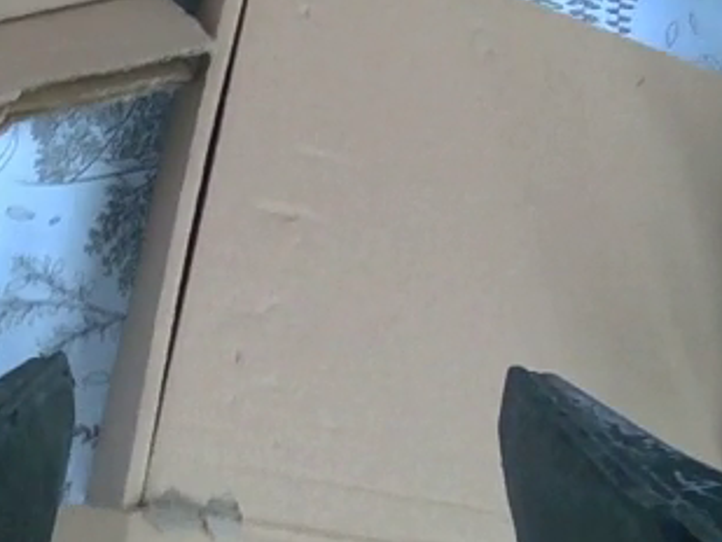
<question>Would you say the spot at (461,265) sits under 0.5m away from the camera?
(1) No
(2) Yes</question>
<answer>(2) Yes</answer>
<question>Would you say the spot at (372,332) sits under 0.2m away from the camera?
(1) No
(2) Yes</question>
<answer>(1) No</answer>
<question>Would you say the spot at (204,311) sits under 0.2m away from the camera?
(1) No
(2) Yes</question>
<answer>(1) No</answer>
